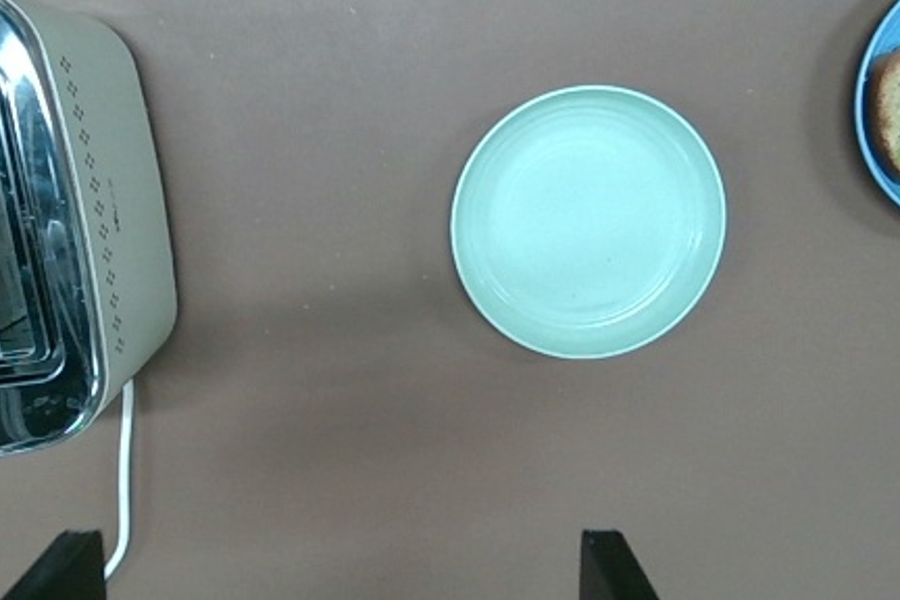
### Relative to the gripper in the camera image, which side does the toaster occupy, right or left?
Left.

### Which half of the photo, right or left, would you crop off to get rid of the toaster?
Left.

